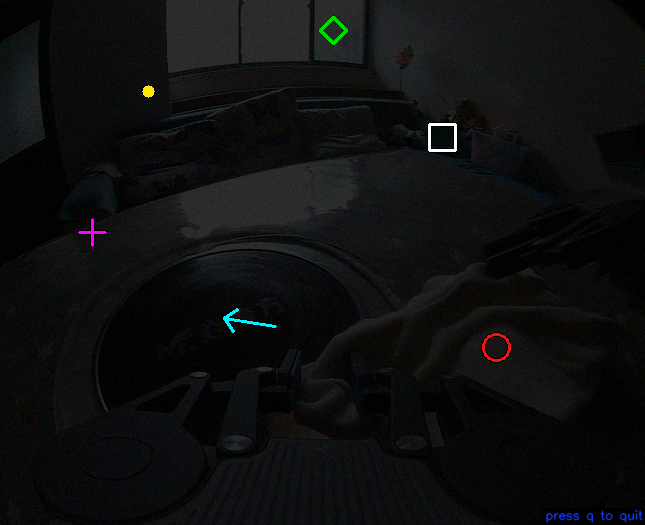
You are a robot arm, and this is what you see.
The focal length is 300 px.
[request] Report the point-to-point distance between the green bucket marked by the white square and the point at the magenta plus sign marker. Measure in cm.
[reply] The distance is about 224.8 centimetres.
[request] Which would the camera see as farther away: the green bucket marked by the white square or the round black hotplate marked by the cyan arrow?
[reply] It's the green bucket.
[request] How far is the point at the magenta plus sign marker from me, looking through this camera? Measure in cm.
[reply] About 36.3 centimetres from the camera.
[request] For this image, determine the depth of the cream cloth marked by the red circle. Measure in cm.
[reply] I'd say 17.9 centimetres.
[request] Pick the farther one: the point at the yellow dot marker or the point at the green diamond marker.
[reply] I think the point at the green diamond marker.
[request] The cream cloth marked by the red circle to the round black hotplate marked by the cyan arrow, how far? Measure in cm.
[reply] I get 21.1 centimetres.
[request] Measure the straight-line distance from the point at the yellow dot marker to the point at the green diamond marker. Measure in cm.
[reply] My estimate is 200.3 centimetres.
